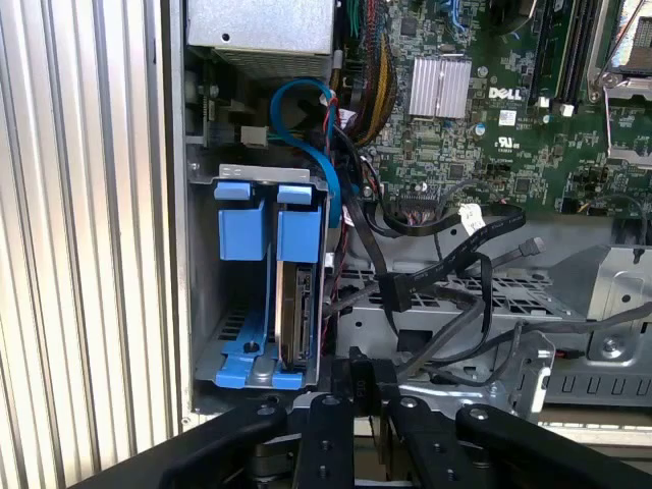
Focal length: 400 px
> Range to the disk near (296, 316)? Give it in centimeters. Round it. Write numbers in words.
Twenty-two centimetres
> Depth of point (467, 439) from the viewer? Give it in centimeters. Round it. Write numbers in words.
Ten centimetres
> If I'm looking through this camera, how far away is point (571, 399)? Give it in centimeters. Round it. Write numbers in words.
Thirty centimetres
